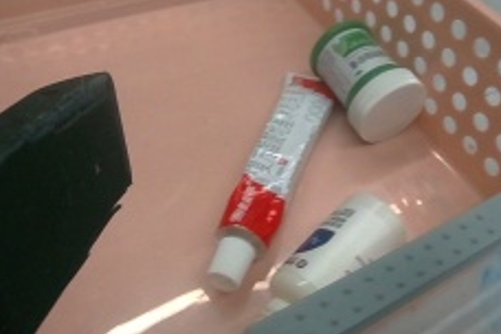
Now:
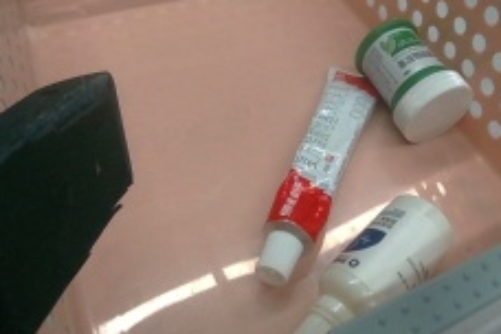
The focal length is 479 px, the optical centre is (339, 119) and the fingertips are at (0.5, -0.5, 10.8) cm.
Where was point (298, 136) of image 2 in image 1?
[253, 142]
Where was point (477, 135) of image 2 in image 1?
[434, 131]
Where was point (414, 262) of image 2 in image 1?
[363, 259]
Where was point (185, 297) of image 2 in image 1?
[139, 309]
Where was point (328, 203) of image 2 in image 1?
[281, 206]
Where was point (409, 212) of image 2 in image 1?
[359, 210]
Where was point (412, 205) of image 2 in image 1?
[361, 203]
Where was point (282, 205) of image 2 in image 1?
[233, 211]
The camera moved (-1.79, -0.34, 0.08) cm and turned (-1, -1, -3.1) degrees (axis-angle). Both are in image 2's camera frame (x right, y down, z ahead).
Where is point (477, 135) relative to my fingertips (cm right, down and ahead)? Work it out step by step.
Same point in image 1: (434, 131)
Lens distortion: small
Without the rotation = (434, 131) rotated by (1, 1, 3.1) degrees = (442, 128)
Disparity in x = 442 - 477 = -35 px
Pixels from centre = 442 - 339 = 103 px
Depth = (focal length * move right - pixels from centre * move ahead) / disparity = (479 * (-1.79) - 103 * 0.08) / (-35) = (-857.41 - 8.24) / (-35) = -865.65 / (-35) = 24.7 cm
Right of the camera = (x - centre x) * depth / focal length = (477 - 339) * 24.7 / 479 = 7.1 cm
Down from the camera = (y - centre y) * depth / focal length = (135 - 119) * 24.7 / 479 = 0.8 cm
Offset = (right, down, depth) - fingertips = (7.1, 0.8, 24.7) - (0.5, -0.5, 10.8) = (6.6, 1.3, 13.9) cm
Between the fingers? no
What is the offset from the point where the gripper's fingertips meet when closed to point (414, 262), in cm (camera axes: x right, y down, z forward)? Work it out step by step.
Same point in image 1: (363, 259)
Lens distortion: small
Without the rotation = (363, 259) rotated by (1, 1, 3.1) degrees = (364, 251)
Disparity in x = 364 - 414 = -50 px
Pixels from centre = 364 - 339 = 25 px
Depth = (focal length * move right - pixels from centre * move ahead) / disparity = (479 * (-1.79) - 25 * 0.08) / (-50) = (-857.41 - 2) / (-50) = -859.41 / (-50) = 17.2 cm
Right of the camera = (x - centre x) * depth / focal length = (414 - 339) * 17.2 / 479 = 2.7 cm
Down from the camera = (y - centre y) * depth / focal length = (262 - 119) * 17.2 / 479 = 5.1 cm
Offset = (right, down, depth) - fingertips = (2.7, 5.1, 17.2) - (0.5, -0.5, 10.8) = (2.2, 5.6, 6.4) cm
Between the fingers? no
